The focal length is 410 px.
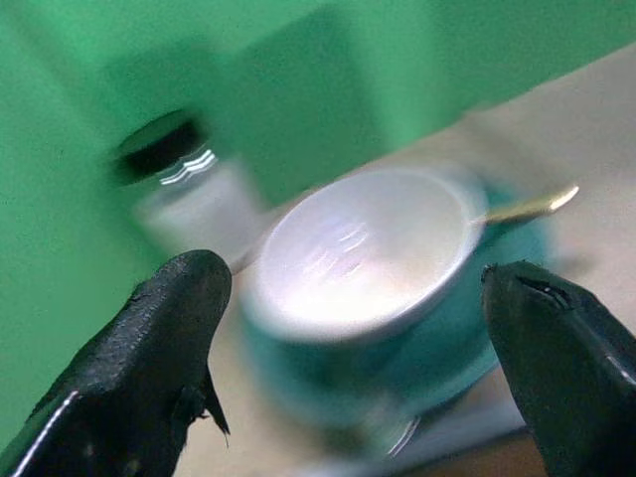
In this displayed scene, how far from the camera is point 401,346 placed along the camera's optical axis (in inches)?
9.76

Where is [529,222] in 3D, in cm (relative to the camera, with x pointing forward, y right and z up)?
(26.0, 13.5, 1.1)

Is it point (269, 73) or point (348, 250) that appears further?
point (269, 73)

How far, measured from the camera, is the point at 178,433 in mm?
73

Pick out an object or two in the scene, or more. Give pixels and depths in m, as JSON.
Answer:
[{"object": "gold spoon", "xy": [527, 207], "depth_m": 0.264}, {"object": "white bowl", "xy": [363, 248], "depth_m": 0.314}]

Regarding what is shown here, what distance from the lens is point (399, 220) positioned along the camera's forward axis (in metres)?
0.296

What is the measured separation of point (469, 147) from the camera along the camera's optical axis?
0.408 meters

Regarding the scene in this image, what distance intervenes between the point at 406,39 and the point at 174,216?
28.1cm

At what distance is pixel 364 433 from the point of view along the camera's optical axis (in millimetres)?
227

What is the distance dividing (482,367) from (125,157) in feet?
0.972

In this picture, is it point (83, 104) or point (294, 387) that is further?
point (83, 104)

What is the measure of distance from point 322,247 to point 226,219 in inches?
4.49

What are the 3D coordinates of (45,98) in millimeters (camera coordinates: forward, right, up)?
(347, -238, 121)

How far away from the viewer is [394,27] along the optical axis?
1.283 ft

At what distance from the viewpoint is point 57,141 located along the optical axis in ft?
1.128

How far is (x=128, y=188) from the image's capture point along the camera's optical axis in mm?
343

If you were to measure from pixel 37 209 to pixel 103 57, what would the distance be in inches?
6.32

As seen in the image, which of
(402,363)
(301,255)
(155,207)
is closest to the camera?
(402,363)
